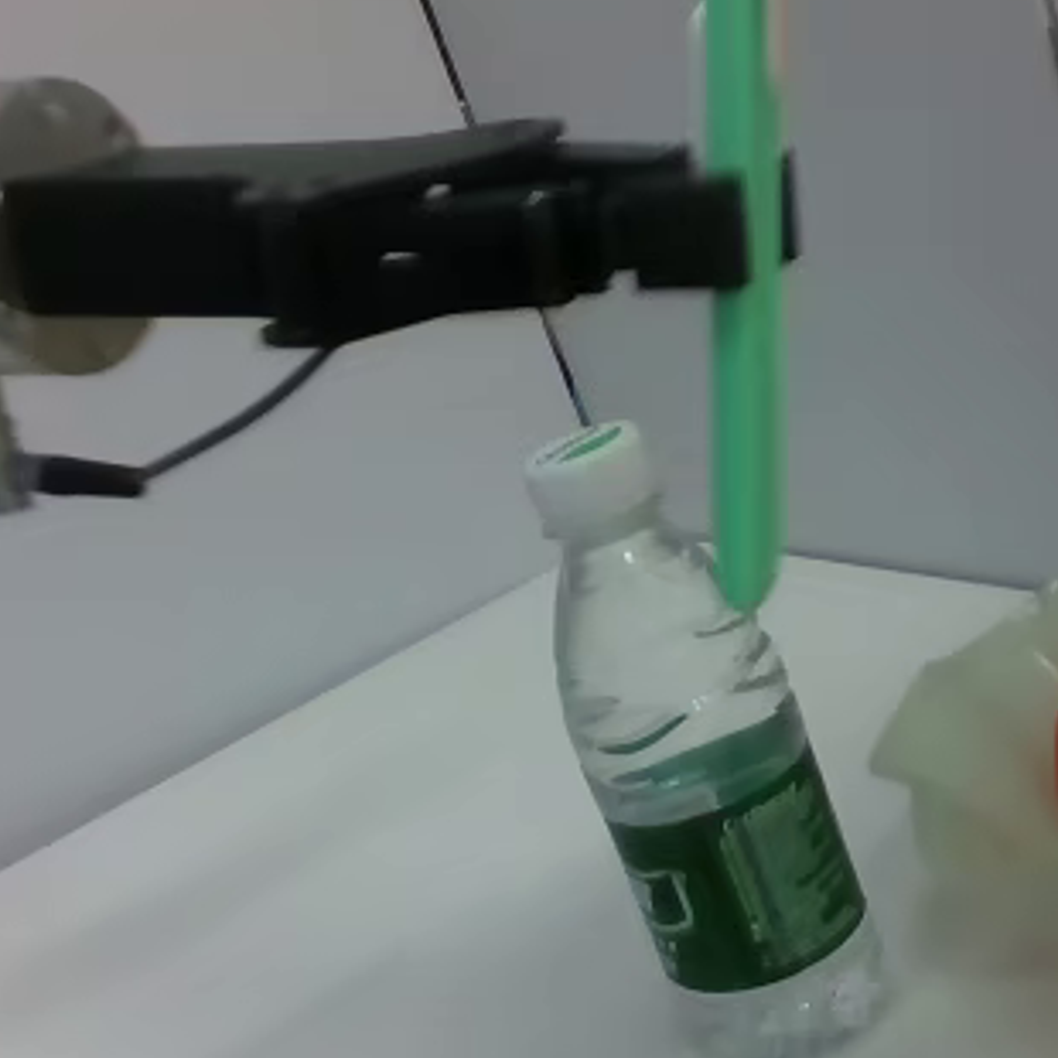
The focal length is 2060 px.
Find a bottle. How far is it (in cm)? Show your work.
Location: (680, 715)
Opposite edges: (577, 436), (810, 1056)
Size in pixels = sqrt((810 - 577)^2 + (1056 - 436)^2) = 662 px
Real size ≈ 17.7 cm
Distance = focal length * real size / size in pixels = 2060 * 17.7 / 662 = 55.1 cm
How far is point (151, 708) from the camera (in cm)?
96.5
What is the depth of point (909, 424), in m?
0.821
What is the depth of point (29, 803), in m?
0.945
